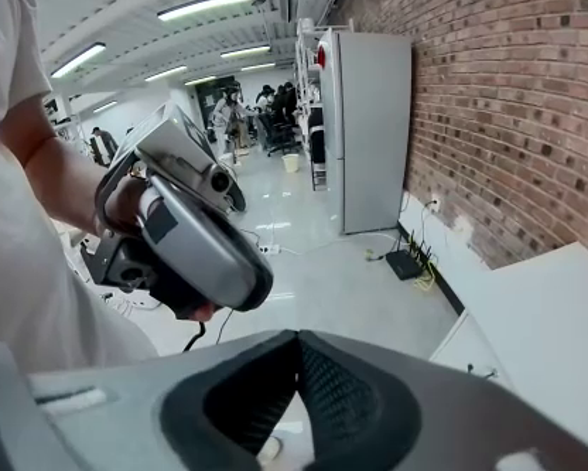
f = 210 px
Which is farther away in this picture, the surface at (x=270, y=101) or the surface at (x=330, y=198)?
the surface at (x=270, y=101)
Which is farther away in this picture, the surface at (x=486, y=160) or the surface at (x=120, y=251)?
the surface at (x=486, y=160)
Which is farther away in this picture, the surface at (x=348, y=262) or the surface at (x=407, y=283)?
the surface at (x=348, y=262)
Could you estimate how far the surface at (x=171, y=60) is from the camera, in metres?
approx. 3.83 m
